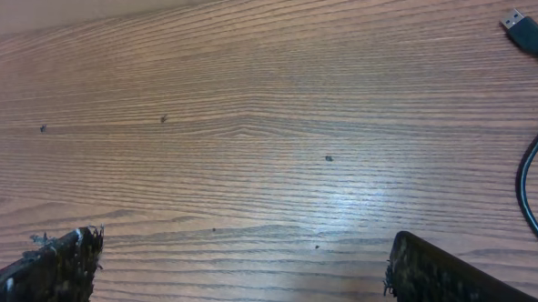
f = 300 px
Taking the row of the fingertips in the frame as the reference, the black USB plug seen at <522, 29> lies above it.
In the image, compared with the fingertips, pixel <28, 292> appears lower.
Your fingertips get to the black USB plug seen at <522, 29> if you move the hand 22 centimeters right, 5 centimeters up and 18 centimeters forward.
